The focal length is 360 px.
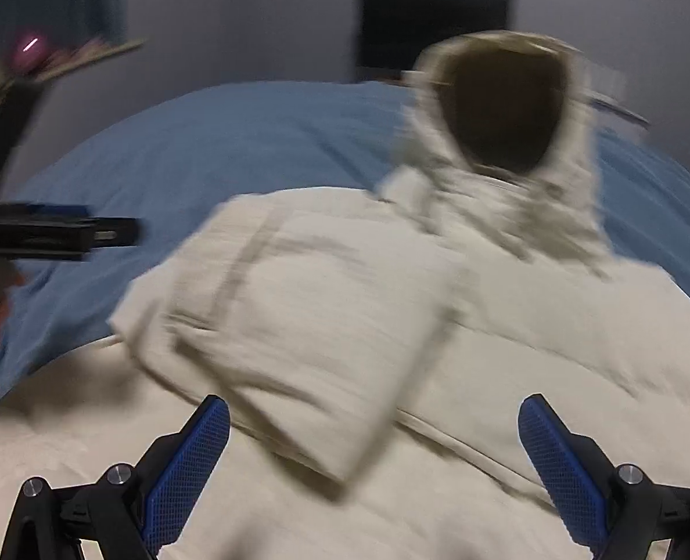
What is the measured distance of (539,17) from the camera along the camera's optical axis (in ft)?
3.633

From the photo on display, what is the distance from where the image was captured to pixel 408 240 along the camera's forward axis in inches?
10.04

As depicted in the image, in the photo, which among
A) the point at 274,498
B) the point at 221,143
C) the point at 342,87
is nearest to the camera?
the point at 274,498

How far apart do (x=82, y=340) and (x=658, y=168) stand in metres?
0.995

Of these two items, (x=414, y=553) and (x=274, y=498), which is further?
(x=274, y=498)

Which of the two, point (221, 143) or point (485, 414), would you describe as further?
point (221, 143)

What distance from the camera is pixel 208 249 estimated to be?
22.4cm

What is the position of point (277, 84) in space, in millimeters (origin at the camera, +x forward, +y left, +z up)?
(1032, 232, 639)

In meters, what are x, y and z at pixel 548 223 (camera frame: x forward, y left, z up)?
(0.292, -0.188, 0.056)

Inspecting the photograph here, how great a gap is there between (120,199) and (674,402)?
0.721 metres

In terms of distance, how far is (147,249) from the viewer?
0.397 m

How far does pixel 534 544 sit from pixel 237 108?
0.966 m

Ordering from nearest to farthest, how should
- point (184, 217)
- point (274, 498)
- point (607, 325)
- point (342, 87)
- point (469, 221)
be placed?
1. point (274, 498)
2. point (607, 325)
3. point (469, 221)
4. point (184, 217)
5. point (342, 87)

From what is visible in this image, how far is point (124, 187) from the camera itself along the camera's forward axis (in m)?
0.524

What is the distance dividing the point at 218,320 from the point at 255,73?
2316 mm

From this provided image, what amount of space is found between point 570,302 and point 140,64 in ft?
7.407

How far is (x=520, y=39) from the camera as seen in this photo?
0.330 meters

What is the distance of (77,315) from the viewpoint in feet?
1.037

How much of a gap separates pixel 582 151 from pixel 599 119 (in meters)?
1.375

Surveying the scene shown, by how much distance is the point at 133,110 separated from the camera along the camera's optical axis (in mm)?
1641

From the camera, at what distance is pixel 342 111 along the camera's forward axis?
72.9 cm

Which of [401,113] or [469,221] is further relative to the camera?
[401,113]

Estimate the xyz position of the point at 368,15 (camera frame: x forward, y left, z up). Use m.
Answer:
(1.396, -0.080, 1.296)
